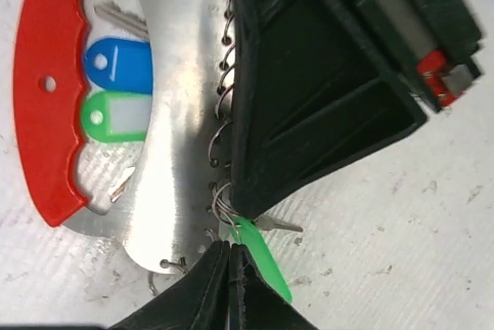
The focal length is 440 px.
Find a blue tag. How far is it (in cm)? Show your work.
Location: (117, 59)
Edge pixels: (83, 60), (152, 68)
Apparent span = √((152 − 83)² + (68 − 60)²) = 69 px
Real span ≈ 2.8 cm
Distance from the camera = focal length × real span ÷ apparent span = 440 × 2.8 ÷ 69 = 17.9 cm
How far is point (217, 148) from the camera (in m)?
0.194
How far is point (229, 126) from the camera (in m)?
0.192
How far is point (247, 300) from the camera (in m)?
0.093
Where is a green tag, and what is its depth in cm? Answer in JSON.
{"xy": [243, 231], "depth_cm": 19.3}
